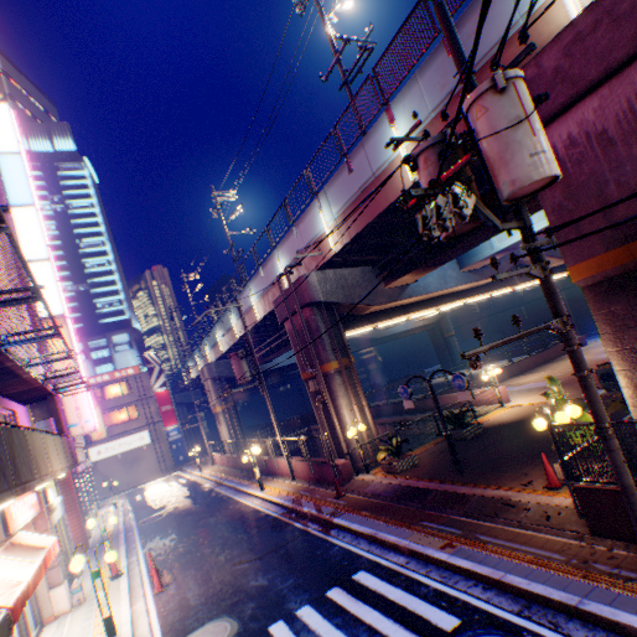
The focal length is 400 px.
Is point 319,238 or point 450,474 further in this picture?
point 319,238

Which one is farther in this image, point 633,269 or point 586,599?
point 633,269

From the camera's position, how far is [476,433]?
17016 mm

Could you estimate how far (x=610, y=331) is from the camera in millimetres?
8225

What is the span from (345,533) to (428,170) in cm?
1024

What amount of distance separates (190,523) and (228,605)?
405 inches

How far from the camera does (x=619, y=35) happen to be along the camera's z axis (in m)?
7.29

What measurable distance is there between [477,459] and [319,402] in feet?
25.0

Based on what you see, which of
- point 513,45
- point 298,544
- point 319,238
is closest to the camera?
point 513,45

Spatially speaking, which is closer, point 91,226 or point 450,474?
point 450,474

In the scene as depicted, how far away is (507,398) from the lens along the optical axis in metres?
21.6

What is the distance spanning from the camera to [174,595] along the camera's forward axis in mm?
10936

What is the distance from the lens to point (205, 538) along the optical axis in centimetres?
1542

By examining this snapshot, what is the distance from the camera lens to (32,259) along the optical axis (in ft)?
74.2

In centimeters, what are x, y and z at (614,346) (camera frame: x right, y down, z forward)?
(595, 60, 822)

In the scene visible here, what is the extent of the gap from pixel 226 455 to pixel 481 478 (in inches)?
966

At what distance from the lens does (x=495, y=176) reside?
608cm

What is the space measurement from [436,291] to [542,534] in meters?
14.7

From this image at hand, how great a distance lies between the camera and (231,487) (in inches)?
939

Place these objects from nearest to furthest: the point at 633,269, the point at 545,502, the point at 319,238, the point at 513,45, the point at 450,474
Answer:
the point at 633,269 < the point at 545,502 < the point at 513,45 < the point at 450,474 < the point at 319,238

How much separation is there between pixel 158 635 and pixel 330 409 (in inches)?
417

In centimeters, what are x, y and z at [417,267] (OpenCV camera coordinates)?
(431, -219, 1793)

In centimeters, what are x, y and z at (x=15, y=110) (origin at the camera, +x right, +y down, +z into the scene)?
(-6066, -4112, 8035)
